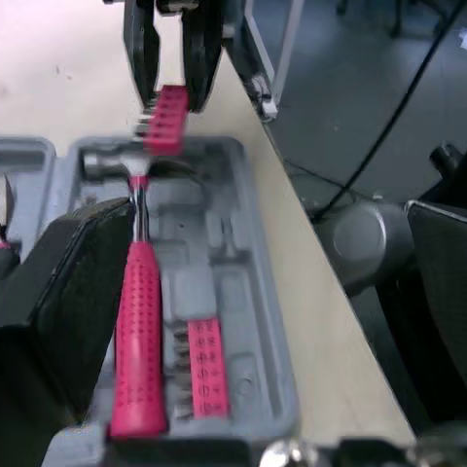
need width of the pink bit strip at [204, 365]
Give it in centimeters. 1.6 centimeters.
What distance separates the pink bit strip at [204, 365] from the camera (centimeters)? 18.1 centimeters.
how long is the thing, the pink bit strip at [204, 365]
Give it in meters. 0.045 meters.
